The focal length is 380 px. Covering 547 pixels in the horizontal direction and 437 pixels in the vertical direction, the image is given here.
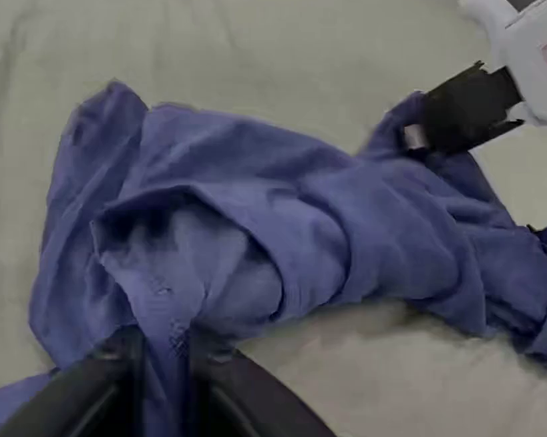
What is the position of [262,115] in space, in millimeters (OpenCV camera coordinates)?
(-6, -75, 275)

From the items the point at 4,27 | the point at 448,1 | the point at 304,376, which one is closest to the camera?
the point at 304,376

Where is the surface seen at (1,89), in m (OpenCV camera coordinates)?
(-0.183, -0.087, 0.201)

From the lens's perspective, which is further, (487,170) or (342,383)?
(487,170)

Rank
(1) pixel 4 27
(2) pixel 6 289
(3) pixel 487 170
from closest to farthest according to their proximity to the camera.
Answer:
1. (2) pixel 6 289
2. (1) pixel 4 27
3. (3) pixel 487 170

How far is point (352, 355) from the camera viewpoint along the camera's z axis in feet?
0.63

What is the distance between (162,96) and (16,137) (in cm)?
10.7

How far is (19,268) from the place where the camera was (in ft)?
0.50

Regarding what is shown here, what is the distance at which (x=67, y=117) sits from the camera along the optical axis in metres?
0.21

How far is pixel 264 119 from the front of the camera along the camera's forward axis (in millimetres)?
273

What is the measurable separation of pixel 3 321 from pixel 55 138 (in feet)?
0.39

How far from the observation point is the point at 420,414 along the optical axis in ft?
0.61

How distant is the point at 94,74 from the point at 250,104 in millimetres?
120

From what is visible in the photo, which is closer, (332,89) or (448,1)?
(332,89)

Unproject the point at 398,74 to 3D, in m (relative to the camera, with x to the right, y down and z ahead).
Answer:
(0.148, -0.155, 0.402)

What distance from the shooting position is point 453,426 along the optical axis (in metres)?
0.19

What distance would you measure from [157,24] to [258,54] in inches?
3.84

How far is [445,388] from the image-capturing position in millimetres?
201

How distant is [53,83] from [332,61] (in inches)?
10.50

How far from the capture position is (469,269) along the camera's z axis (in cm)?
21.9

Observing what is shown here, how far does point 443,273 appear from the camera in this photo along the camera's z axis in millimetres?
207

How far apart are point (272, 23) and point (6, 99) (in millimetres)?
286

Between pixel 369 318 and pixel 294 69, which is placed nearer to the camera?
pixel 369 318
